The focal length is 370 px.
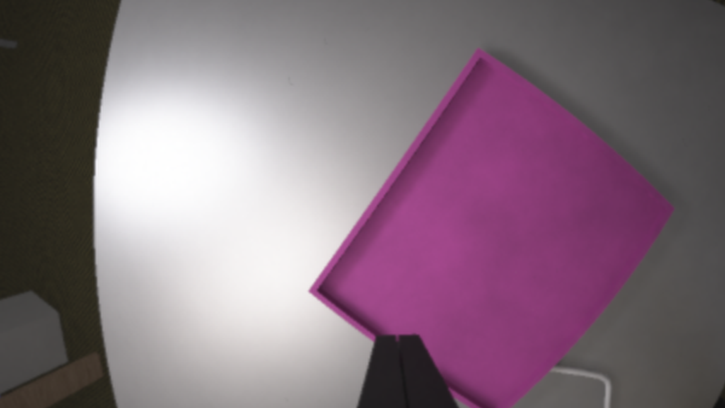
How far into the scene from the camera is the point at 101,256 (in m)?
0.322

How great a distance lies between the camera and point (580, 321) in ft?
0.691

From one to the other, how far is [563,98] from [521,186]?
6.5cm

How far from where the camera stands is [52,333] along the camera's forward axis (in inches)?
59.36

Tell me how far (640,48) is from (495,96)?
0.116m

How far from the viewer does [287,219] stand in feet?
0.848

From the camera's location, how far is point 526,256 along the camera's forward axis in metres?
0.217

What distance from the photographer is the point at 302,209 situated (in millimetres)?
255

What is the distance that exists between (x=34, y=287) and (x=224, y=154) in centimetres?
246.9

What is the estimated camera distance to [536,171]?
21.0 cm

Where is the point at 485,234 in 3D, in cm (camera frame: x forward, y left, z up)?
(22.3, -7.8, -2.0)

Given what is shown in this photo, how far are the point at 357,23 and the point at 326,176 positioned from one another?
109 mm

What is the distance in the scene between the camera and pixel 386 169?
237 millimetres

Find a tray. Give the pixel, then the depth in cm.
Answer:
(495, 238), 22.1 cm

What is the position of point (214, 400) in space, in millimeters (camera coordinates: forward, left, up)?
(302, 143, -192)
